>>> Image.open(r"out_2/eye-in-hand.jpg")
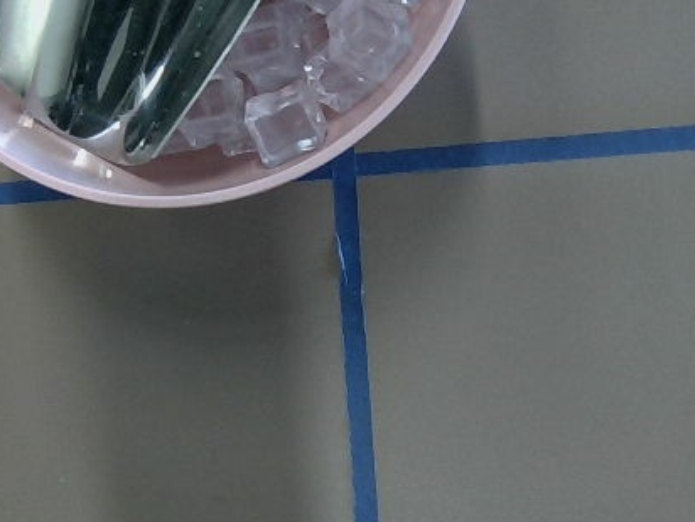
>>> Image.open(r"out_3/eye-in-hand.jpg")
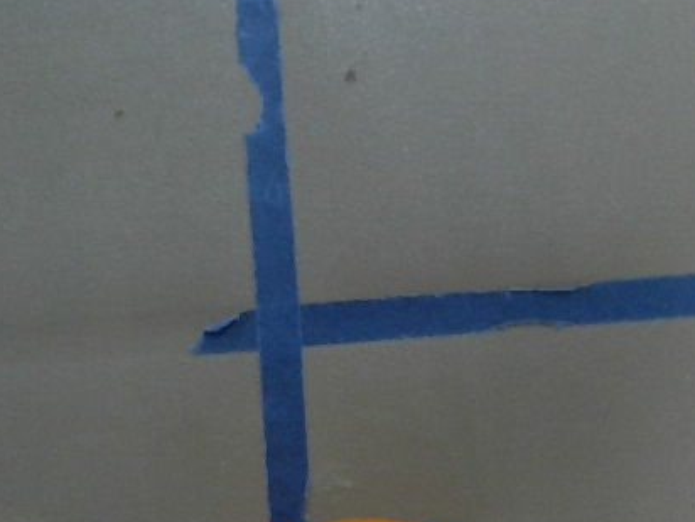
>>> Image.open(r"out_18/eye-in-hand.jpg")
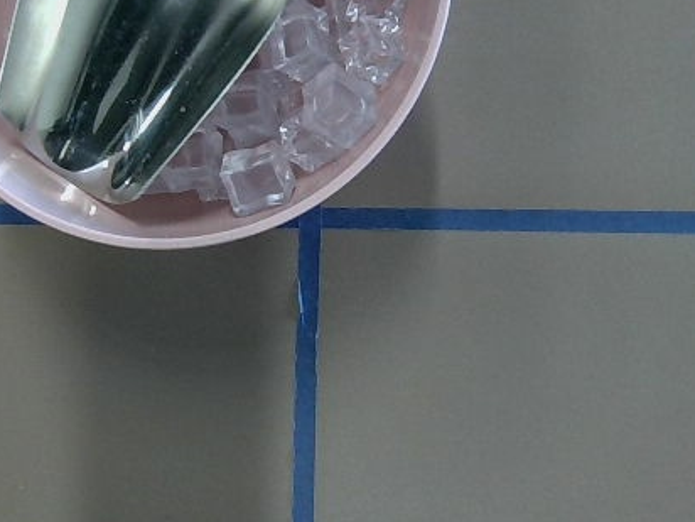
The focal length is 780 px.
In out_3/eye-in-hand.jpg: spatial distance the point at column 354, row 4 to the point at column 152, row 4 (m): 0.047
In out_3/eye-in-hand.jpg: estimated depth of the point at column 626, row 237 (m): 0.185
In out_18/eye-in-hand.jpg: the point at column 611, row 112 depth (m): 0.358
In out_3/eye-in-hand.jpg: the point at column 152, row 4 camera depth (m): 0.178
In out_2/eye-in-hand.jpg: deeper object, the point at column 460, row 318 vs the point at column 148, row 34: point at column 460, row 318
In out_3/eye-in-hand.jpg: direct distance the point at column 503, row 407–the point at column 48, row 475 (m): 0.105
